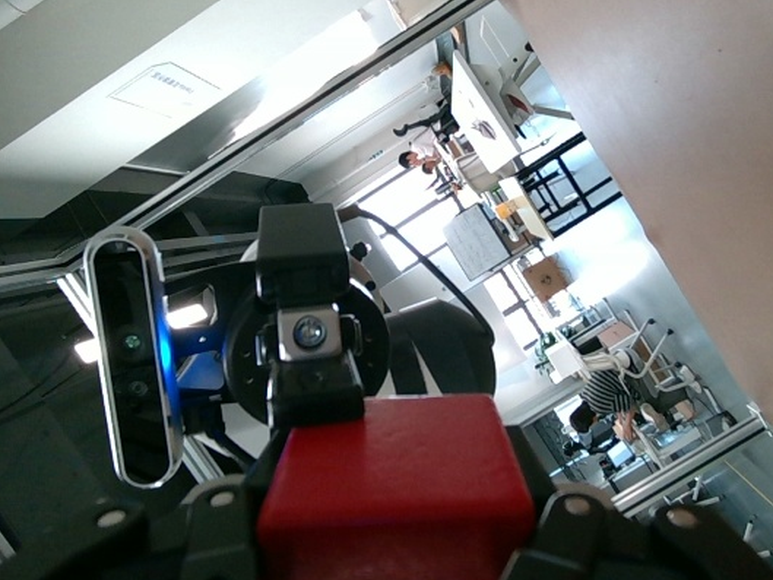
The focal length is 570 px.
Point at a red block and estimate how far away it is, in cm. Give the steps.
Position in the image: (402, 498)
Edge pixels: (268, 493), (528, 493)
Apparent span = 528 - 268 = 260 px
True span ≈ 5.2 cm
Distance = focal length × true span / apparent span = 570 × 5.2 / 260 = 11.4 cm
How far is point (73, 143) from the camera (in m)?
2.78
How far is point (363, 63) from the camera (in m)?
1.25
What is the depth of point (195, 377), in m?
0.21
